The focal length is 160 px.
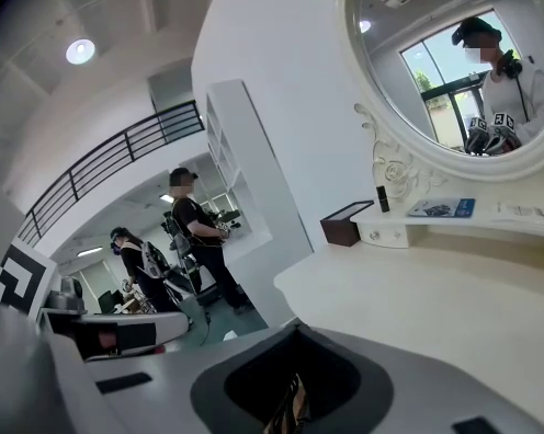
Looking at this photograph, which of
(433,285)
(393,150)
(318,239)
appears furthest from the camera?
(318,239)

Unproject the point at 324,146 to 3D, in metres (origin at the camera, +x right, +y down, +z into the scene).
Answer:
(0.211, -0.306, 0.669)

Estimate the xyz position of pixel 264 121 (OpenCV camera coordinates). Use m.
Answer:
(-0.060, -0.631, 1.054)

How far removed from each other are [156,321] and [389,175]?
0.56 m

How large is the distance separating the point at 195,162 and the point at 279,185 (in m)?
3.04

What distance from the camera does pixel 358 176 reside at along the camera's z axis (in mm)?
562

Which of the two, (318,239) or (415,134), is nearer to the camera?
(415,134)

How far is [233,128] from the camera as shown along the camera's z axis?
1.05 m

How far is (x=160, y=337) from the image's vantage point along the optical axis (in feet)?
0.35

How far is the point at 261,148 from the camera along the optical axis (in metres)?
1.10

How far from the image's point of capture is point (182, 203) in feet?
4.89

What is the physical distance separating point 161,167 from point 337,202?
3.53 metres

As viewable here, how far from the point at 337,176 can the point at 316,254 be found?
1.147ft

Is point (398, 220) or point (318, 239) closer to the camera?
point (398, 220)

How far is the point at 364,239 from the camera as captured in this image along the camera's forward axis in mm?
463

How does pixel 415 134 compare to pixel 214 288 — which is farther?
pixel 214 288

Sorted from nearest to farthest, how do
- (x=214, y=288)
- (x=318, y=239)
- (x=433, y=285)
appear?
(x=433, y=285), (x=318, y=239), (x=214, y=288)

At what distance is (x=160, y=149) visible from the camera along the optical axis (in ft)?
10.07

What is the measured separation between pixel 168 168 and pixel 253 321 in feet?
10.51

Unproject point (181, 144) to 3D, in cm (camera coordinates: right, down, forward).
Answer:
(-183.0, -149.4, 318.4)

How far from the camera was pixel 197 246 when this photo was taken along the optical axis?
59.20 inches

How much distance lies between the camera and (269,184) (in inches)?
43.88

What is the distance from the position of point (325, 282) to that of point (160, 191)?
4.54m
